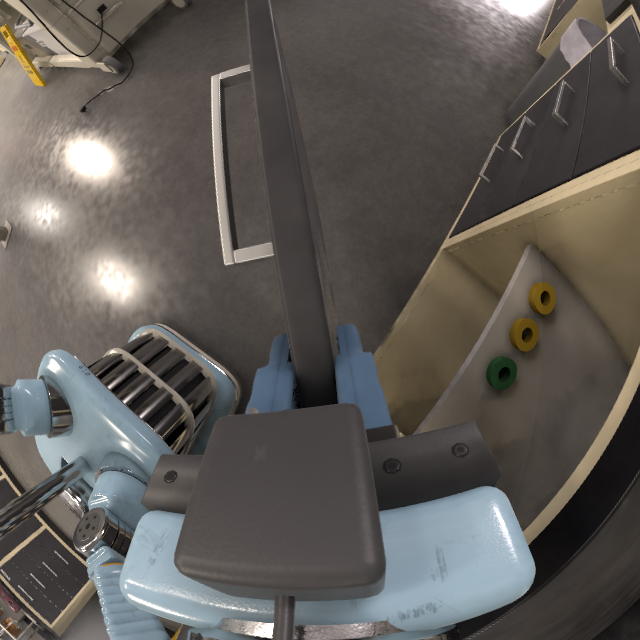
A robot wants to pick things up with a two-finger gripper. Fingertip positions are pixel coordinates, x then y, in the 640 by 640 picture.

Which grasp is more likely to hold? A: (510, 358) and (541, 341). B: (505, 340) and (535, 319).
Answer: B

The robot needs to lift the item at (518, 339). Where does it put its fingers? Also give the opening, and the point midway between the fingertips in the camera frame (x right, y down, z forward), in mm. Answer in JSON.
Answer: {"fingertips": [[517, 354], [526, 312]], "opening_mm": 80, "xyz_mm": [373, 26, 431]}

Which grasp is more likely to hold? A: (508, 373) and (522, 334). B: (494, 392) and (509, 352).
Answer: B

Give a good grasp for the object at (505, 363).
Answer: [[490, 391], [509, 352]]

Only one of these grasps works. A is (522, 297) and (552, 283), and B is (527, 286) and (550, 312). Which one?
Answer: B

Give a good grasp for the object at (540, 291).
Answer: [[539, 276], [539, 319]]

